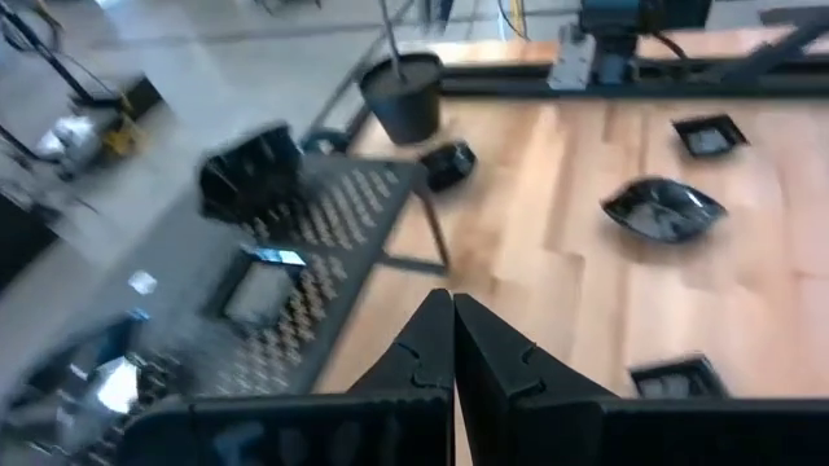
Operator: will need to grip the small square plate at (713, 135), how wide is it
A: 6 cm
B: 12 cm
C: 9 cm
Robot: A
